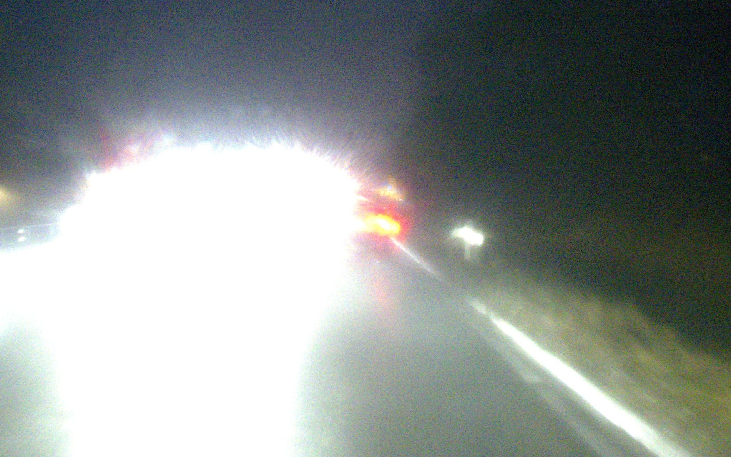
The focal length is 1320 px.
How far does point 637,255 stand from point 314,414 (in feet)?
76.1

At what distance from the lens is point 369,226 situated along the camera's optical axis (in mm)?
28587

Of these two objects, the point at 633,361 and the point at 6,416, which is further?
the point at 633,361

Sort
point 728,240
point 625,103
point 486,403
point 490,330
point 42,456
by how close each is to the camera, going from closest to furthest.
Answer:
point 42,456 < point 486,403 < point 490,330 < point 728,240 < point 625,103

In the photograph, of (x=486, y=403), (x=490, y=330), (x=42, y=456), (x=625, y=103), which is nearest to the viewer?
(x=42, y=456)

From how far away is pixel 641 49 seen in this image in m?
34.3

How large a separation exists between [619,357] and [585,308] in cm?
421

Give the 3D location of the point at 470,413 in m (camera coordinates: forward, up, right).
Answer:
(9.40, -1.31, 0.75)

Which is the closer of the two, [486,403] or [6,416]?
[6,416]

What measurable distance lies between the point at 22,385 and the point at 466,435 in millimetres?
4063

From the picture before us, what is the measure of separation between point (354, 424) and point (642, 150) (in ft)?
96.9

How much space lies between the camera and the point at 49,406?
931 cm

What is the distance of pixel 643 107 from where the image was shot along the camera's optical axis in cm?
3686

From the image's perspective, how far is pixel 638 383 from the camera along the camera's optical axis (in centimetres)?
929

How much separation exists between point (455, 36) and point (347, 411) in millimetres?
50725

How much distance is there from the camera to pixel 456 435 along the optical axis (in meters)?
8.19

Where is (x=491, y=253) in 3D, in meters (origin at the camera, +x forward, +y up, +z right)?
(27.03, -0.50, 2.58)

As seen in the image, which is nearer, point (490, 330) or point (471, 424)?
point (471, 424)

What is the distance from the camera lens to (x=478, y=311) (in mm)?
17369

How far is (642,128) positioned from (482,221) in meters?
11.1

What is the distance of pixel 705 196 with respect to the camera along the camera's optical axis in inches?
1045

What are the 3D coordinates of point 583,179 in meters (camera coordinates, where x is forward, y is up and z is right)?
(53.73, 1.98, 8.90)

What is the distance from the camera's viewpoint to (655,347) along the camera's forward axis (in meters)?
9.79
